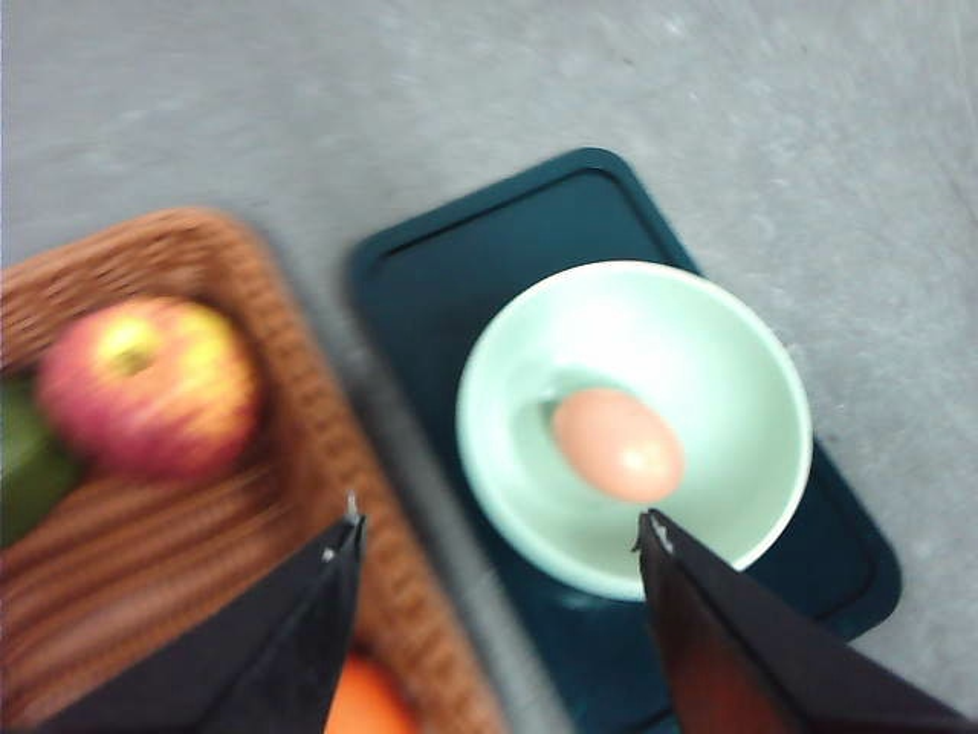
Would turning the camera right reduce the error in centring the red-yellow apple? No
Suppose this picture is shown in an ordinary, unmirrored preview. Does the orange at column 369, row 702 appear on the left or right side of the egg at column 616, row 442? Left
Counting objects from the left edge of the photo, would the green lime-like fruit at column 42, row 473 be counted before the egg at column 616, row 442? Yes
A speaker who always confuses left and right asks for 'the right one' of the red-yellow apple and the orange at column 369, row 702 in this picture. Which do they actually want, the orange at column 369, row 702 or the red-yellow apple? The red-yellow apple
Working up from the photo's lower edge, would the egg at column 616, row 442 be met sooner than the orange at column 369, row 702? No
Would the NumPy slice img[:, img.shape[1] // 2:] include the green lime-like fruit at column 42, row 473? No
